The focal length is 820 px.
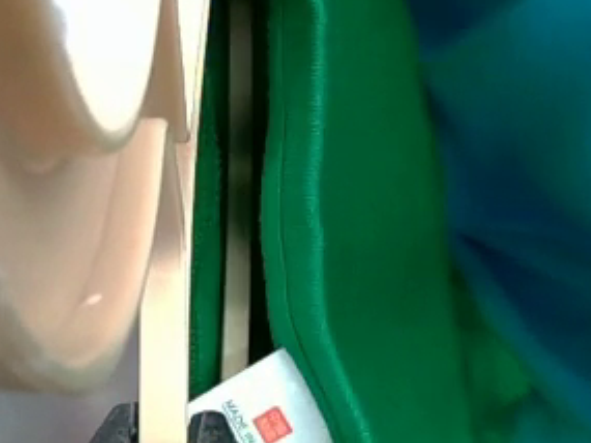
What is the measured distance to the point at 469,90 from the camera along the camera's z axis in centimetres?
26.4

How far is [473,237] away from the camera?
276 millimetres

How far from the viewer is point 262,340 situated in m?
0.187

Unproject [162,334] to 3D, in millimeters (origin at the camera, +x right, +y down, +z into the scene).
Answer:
(-21, 18, 125)

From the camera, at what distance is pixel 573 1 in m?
0.224

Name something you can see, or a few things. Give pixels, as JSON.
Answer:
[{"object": "t-shirt", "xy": [355, 245]}]

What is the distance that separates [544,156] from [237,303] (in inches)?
4.26

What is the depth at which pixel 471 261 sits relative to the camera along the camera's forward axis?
0.275 meters

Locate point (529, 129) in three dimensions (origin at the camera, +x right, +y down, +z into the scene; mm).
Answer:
(66, -25, 248)

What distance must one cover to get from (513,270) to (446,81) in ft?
0.206

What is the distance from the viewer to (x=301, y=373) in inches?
6.81

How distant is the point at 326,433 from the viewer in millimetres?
170

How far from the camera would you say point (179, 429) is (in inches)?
4.65
